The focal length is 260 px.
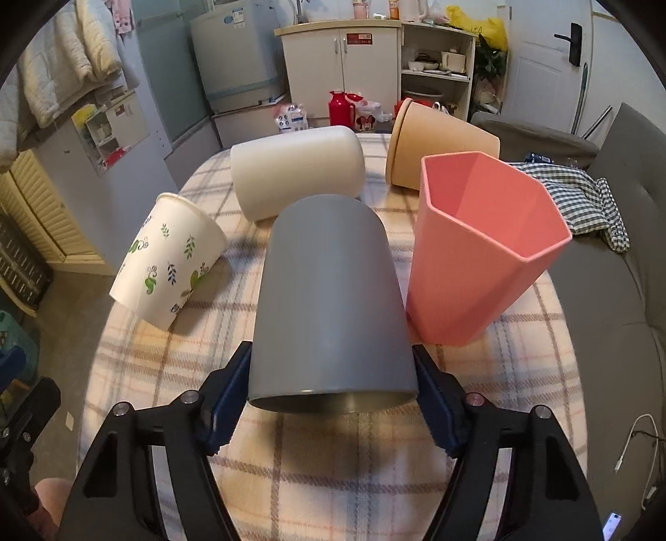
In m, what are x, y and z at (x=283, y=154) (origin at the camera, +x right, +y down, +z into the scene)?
(-0.037, -0.094, 0.173)

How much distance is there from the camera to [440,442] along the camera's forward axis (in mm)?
68

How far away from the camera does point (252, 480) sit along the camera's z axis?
10.3 cm

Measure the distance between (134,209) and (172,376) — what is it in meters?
1.215

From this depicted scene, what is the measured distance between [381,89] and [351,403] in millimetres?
1707

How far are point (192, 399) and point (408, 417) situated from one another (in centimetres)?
10.7

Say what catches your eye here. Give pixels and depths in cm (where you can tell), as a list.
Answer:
- cream cup (295, 175): 18.0 cm
- tan cup (437, 145): 17.0 cm
- grey sofa (624, 291)
- grey cup (328, 300): 9.0 cm
- pink hexagonal cup (478, 249): 7.1 cm
- white leaf-print cup (166, 266): 13.7 cm

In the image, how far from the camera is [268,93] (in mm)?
1278

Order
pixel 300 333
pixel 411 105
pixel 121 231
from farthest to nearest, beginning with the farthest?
pixel 121 231
pixel 411 105
pixel 300 333

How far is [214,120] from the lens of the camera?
56.25 inches

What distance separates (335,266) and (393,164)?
14.1 cm

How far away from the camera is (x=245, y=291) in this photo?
17.9 centimetres

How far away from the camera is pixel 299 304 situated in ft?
0.300

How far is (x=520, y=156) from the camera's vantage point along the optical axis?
2.014 ft

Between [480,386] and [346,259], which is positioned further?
[480,386]

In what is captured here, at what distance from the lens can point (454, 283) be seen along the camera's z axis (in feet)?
0.298

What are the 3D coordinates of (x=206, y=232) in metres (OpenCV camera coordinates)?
(-0.085, -0.032, 0.156)

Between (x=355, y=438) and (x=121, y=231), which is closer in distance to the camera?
(x=355, y=438)
